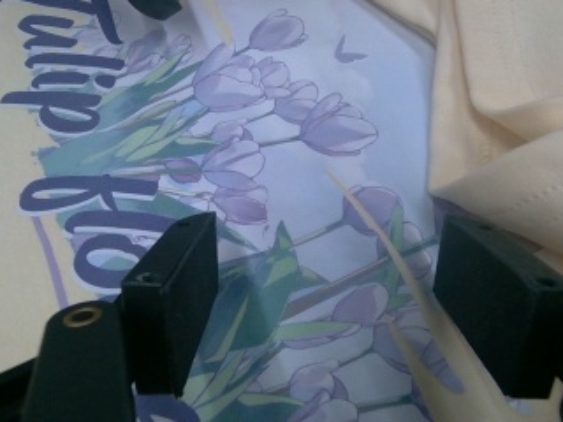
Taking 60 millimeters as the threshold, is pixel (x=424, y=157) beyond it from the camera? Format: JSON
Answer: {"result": true}
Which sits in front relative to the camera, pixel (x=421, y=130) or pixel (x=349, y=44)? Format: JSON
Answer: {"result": "pixel (x=421, y=130)"}
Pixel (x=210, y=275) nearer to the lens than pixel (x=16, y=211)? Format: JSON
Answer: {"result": true}
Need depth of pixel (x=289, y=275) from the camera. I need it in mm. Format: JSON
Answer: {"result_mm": 107}
